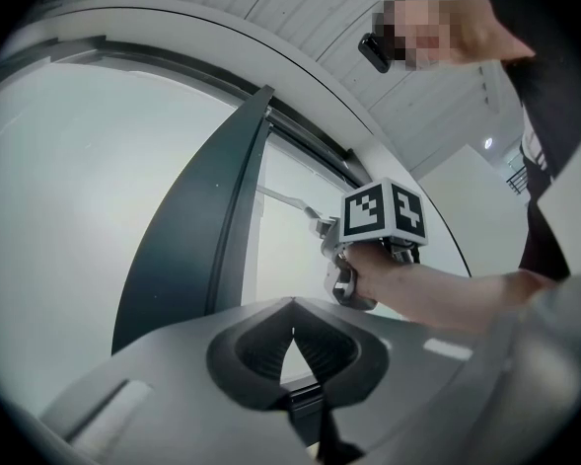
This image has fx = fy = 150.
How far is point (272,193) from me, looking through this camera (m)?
Looks like 0.406 metres.

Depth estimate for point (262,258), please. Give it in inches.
The depth is 11.8 inches.

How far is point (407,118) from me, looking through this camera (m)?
I'd say 1.172 metres.

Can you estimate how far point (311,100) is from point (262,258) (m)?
~1.281 metres

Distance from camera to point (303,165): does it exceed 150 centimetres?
No

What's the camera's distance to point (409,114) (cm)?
Estimated at 112.1 centimetres.

